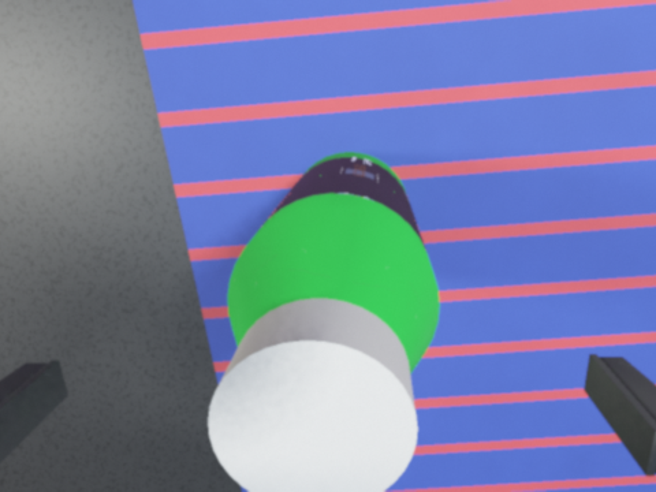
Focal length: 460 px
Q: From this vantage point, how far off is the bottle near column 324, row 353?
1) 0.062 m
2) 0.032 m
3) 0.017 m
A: 1) 0.062 m
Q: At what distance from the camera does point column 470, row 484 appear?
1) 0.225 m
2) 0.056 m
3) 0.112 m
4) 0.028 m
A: 1) 0.225 m
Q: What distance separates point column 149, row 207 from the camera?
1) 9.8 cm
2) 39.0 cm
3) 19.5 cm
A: 3) 19.5 cm
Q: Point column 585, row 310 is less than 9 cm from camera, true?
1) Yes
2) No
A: 2) No
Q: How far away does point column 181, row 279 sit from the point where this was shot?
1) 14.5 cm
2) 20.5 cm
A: 2) 20.5 cm
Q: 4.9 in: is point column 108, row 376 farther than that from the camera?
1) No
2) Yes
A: 2) Yes
